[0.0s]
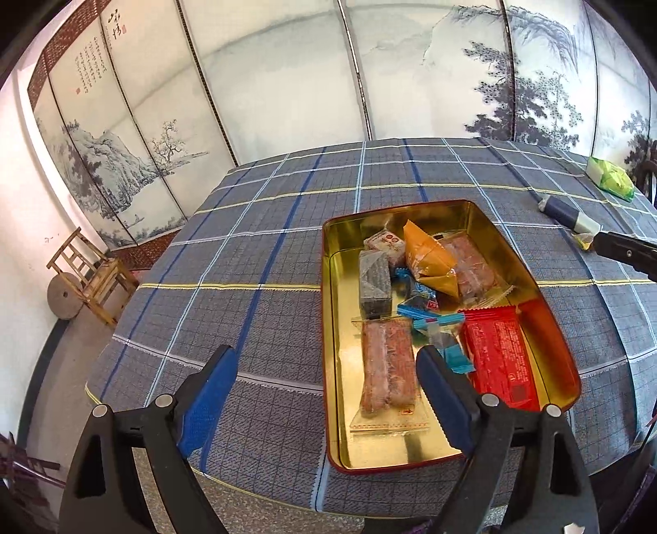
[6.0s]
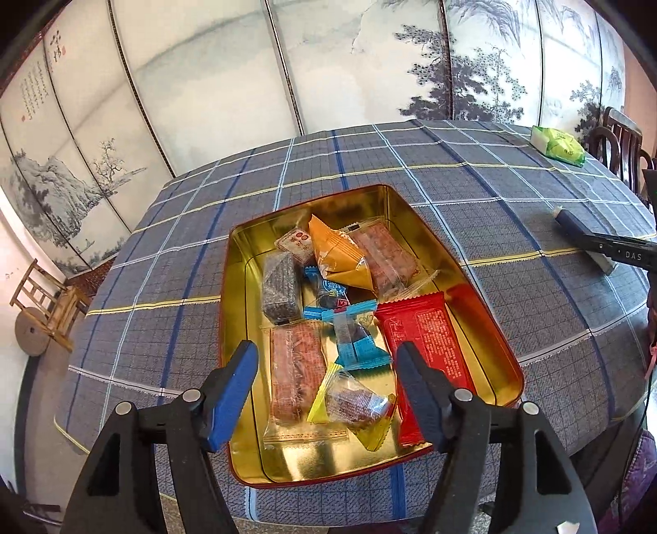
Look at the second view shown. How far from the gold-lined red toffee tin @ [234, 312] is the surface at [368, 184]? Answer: approx 26.3 cm
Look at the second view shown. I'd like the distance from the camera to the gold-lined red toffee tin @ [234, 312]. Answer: I'd say 19.9 cm.
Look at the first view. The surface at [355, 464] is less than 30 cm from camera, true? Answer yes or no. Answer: yes
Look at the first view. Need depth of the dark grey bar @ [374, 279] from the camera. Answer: Close to 21.2 cm.
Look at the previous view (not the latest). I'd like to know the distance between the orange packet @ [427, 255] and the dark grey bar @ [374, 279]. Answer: About 5.3 cm, straight-line.
